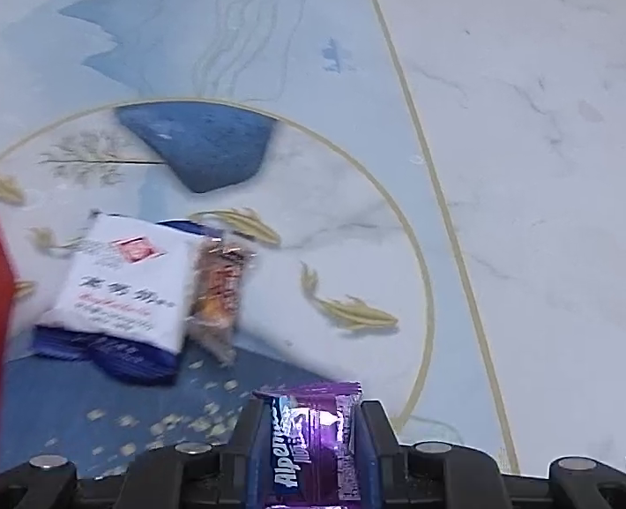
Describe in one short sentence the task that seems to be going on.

A gripper seems to be picking up or moving packaged snacks on a decorated surface.

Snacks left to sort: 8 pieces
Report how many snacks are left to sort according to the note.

There are 8 pieces left to sort.

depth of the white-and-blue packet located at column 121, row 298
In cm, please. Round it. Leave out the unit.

27

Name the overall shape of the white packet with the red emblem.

Roughly rectangular

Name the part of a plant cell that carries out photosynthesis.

The chloroplast

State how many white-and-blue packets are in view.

One packet

